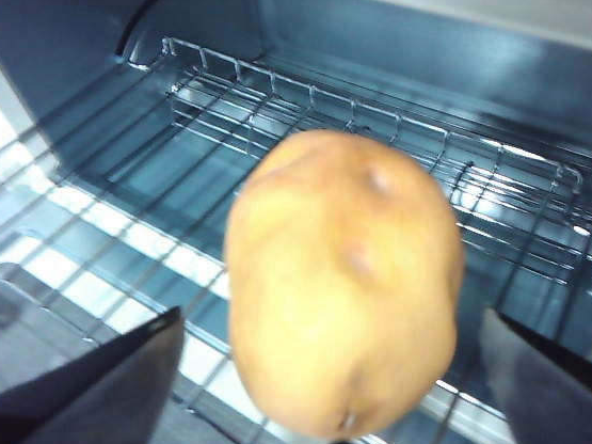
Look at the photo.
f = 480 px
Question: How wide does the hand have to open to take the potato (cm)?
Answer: 6.0 cm

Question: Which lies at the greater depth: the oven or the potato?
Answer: It would be the oven.

